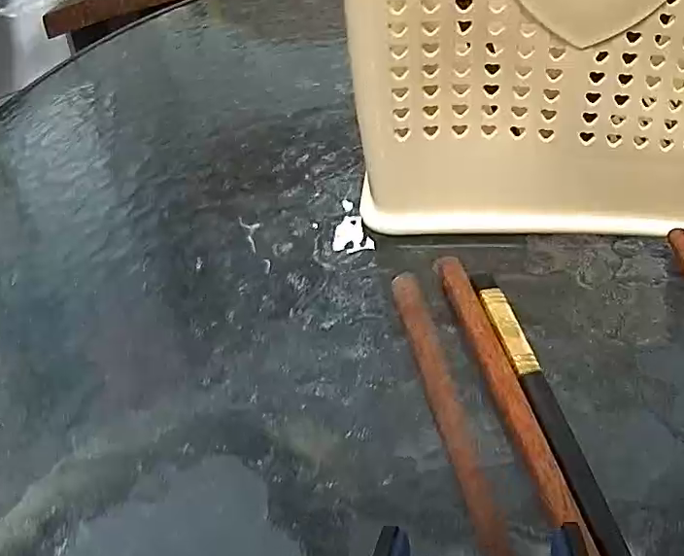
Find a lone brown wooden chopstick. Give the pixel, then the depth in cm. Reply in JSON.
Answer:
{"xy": [466, 472], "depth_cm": 13.8}

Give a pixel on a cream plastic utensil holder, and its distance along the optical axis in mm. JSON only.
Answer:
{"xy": [573, 25], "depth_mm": 146}

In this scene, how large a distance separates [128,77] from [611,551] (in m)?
0.402

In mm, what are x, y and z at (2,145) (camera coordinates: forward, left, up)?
(349, 232, 97)

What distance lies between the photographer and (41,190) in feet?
0.935

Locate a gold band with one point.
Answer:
[508,330]

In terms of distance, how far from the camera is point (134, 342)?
0.621 ft

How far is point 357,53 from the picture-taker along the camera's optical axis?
0.166 m

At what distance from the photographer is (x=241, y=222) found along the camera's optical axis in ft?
0.749

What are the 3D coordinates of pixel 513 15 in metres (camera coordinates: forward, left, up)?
(0.148, -0.042, 0.073)

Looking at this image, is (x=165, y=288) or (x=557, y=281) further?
(x=165, y=288)

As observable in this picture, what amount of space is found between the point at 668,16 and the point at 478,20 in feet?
0.180

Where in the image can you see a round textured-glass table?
(97, 317)

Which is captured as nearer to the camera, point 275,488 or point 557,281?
point 275,488

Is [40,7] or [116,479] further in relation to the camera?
[40,7]

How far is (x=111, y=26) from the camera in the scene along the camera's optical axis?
2.390ft

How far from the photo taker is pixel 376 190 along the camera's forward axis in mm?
201

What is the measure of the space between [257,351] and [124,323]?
54 millimetres

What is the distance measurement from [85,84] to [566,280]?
0.371 m

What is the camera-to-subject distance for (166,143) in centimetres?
29.2

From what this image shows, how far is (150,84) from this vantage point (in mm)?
364
